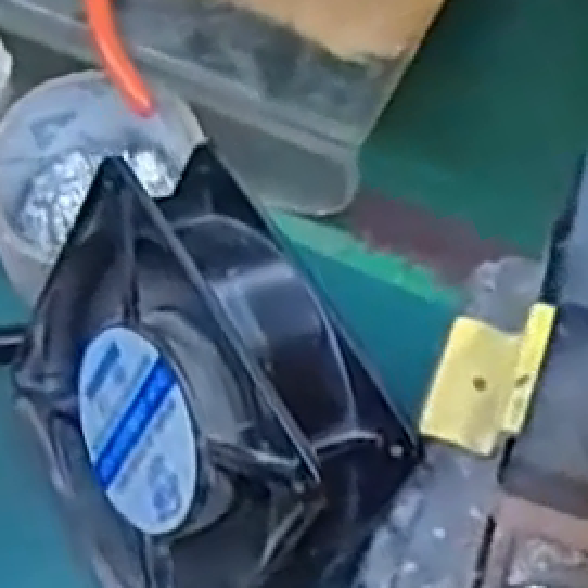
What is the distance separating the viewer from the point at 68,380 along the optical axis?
424mm

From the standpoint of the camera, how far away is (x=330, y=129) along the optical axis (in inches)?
17.76

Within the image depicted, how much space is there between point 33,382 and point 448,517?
0.509 ft

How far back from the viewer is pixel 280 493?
13.23 inches

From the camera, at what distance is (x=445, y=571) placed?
346mm

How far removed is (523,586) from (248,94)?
0.665ft

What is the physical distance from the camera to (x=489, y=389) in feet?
1.222

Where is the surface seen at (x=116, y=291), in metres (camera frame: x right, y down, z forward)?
(-0.055, -0.001, 0.392)

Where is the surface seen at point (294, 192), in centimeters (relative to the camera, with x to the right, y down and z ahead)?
(0.0, -3.8, 47.6)

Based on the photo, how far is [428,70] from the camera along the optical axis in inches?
20.84

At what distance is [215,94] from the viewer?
463 mm

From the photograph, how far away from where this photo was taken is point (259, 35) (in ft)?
1.546

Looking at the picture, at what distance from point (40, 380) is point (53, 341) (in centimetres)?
1.8

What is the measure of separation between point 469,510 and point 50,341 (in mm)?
149

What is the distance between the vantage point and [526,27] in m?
0.552

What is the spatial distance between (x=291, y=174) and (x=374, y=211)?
0.161 feet

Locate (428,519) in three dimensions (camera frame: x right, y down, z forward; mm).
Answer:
(35, 59, 353)

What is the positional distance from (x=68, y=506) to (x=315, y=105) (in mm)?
162
